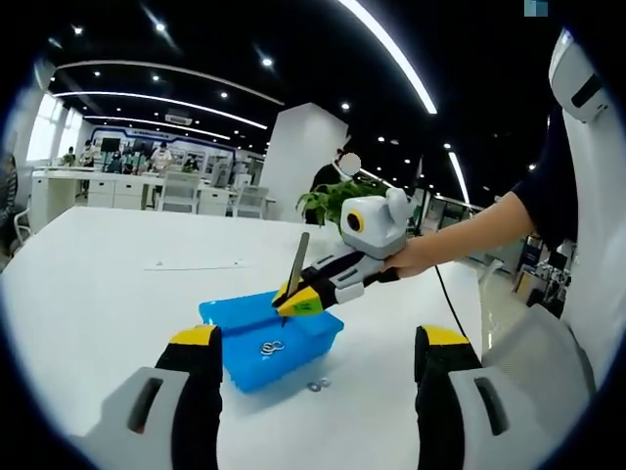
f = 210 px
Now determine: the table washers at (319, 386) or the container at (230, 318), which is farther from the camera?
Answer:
the container
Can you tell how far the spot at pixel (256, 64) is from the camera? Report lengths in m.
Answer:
approximately 2.358 metres
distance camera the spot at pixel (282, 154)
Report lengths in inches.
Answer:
approximately 137.0 inches
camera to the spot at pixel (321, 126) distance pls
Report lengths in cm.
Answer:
approximately 336.2 centimetres
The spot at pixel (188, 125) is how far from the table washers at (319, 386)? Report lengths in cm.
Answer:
approximately 639.1 centimetres
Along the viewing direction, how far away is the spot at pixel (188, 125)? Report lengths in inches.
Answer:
approximately 171.3 inches
